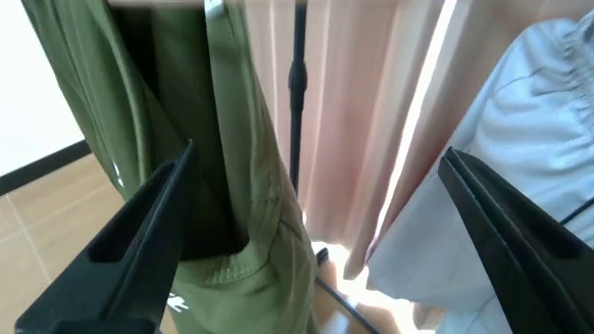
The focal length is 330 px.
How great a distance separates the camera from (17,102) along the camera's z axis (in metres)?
1.381

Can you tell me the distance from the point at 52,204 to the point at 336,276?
4.109 feet

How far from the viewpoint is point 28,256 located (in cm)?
125.6

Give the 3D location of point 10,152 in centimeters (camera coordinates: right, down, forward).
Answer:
(-127.1, -6.3, 145.8)

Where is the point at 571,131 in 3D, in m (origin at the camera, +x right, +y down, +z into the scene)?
(0.260, -0.034, 0.310)

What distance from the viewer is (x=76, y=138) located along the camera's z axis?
5.313ft

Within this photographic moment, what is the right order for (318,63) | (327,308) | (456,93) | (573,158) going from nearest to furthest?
(573,158) < (456,93) < (318,63) < (327,308)

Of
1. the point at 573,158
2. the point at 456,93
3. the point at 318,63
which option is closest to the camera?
the point at 573,158

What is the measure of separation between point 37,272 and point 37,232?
19.5 centimetres

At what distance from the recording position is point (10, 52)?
1.276 meters

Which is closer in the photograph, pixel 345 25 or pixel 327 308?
pixel 345 25

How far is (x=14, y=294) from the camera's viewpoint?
1157mm

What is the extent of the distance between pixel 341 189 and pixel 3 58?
4.555 ft

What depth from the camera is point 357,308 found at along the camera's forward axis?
3.490 feet

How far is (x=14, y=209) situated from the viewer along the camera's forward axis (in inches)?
55.48

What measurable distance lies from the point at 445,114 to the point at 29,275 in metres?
1.485

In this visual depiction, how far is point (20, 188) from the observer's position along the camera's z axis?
149.4 centimetres

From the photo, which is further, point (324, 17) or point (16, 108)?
point (16, 108)

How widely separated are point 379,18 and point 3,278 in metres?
1.528

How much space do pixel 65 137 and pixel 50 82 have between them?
0.279 metres

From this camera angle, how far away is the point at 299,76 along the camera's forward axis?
1.786 feet

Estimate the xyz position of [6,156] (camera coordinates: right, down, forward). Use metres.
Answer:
(-1.290, -0.045, 1.459)

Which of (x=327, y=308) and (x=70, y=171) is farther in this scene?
(x=70, y=171)
